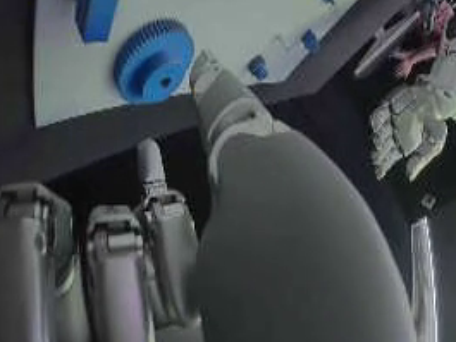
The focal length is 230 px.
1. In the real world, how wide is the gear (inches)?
2.3 inches
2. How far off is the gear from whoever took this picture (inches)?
5.5 inches
